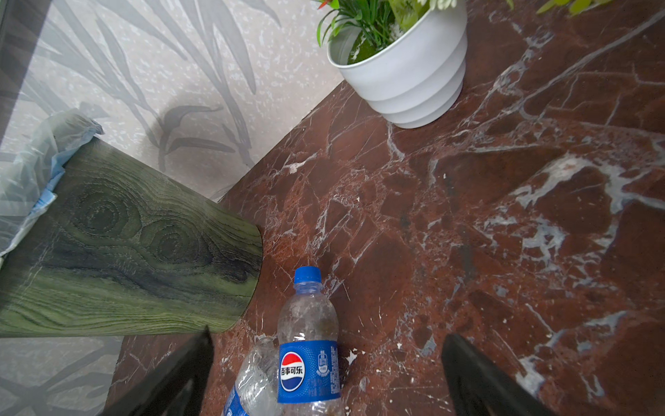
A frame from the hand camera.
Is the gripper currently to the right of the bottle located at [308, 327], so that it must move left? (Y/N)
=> Y
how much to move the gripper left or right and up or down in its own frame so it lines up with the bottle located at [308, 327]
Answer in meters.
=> left by 0.012 meters, down by 0.103 meters
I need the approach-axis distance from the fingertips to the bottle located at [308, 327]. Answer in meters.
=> 0.088 meters
